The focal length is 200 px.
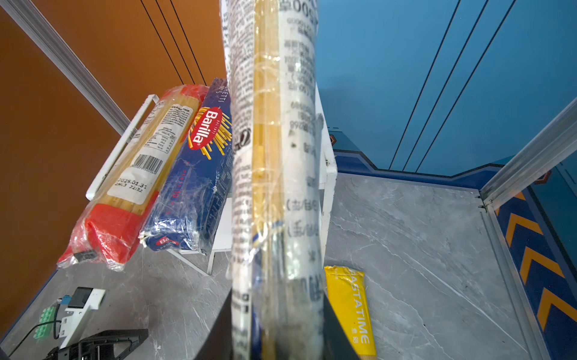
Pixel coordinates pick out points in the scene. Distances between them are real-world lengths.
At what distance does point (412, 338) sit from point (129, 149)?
0.579m

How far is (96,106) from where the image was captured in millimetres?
681

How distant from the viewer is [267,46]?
8.2 cm

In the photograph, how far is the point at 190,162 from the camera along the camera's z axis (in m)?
0.218

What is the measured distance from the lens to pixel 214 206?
0.204 meters

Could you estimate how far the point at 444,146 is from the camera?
0.516 m

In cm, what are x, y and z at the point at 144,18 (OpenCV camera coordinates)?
(-31.2, -33.2, 45.9)

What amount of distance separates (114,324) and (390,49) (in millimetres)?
832

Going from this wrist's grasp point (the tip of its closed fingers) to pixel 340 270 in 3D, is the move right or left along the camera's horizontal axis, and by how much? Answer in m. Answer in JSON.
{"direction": "right", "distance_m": 0.135}

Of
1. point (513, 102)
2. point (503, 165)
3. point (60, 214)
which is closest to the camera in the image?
point (513, 102)

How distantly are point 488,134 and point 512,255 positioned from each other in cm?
29.1

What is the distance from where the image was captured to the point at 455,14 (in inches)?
12.97

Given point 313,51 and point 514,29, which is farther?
point 514,29

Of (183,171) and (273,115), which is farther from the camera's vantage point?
(183,171)

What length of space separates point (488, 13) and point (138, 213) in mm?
563

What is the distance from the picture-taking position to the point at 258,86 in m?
0.077

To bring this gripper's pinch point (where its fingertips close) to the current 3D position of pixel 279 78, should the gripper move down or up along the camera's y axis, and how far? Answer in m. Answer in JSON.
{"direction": "up", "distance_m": 0.085}

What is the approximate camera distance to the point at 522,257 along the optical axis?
1.568 feet

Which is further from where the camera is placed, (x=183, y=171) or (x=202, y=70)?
(x=202, y=70)

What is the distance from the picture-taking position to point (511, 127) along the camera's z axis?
440 millimetres

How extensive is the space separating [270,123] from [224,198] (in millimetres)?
168

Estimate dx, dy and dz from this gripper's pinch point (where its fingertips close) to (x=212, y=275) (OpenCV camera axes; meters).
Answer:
(-0.175, 0.192, 0.423)

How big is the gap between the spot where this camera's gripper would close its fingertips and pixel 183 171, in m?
0.163

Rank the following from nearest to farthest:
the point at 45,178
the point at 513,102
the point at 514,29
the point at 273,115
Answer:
the point at 273,115 < the point at 514,29 < the point at 513,102 < the point at 45,178

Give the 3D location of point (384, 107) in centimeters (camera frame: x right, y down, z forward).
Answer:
(24.2, -14.8, 47.8)

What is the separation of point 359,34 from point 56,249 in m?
0.991

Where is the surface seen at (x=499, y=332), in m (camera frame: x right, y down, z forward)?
(0.420, 0.285, 0.390)
